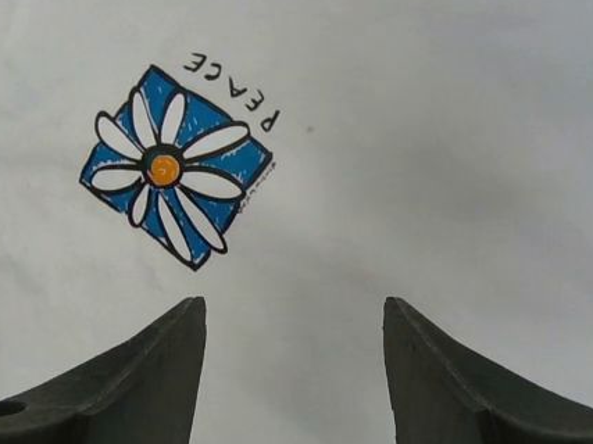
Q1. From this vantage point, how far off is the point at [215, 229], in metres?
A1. 0.244 m

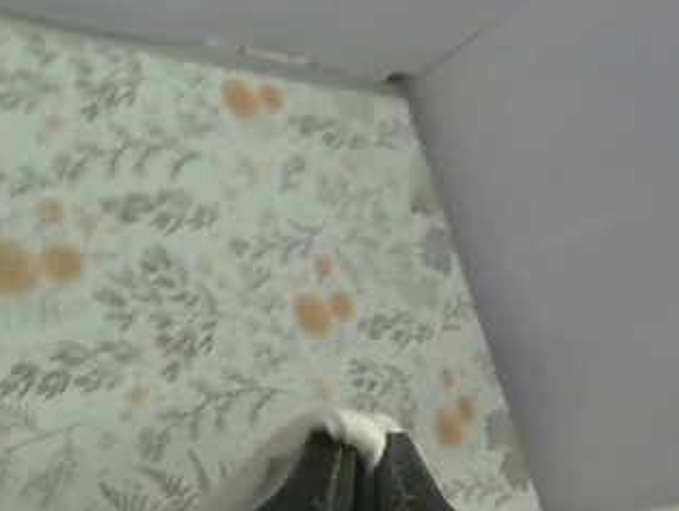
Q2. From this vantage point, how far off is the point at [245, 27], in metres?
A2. 0.784 m

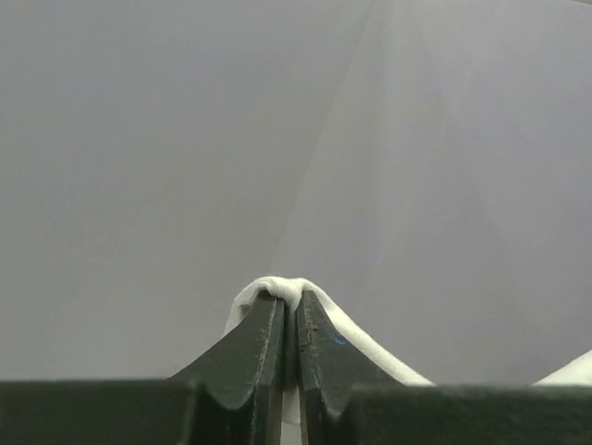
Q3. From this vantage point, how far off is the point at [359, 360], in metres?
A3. 0.088 m

